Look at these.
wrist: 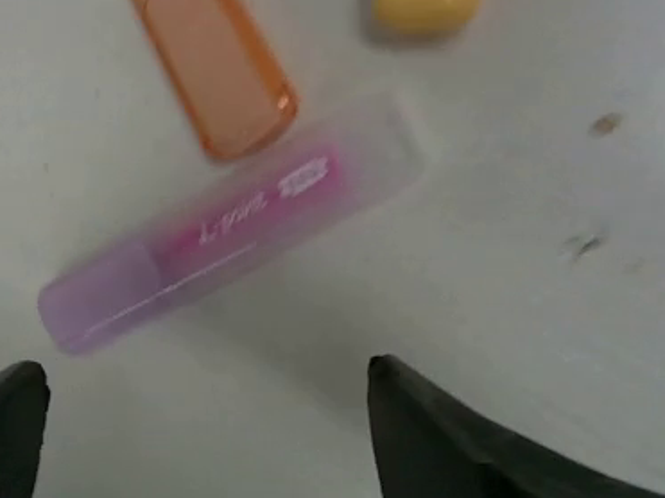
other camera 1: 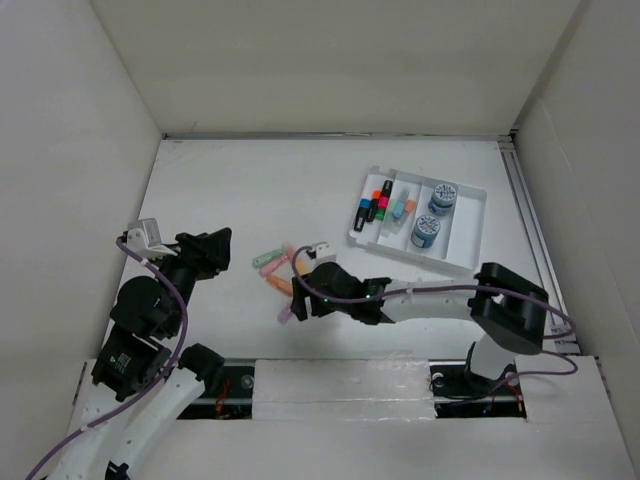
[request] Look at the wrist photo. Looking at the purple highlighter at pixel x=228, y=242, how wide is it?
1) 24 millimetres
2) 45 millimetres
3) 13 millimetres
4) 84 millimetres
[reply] 1
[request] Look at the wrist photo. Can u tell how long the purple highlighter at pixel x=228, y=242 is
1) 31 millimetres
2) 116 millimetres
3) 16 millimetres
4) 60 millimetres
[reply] 2
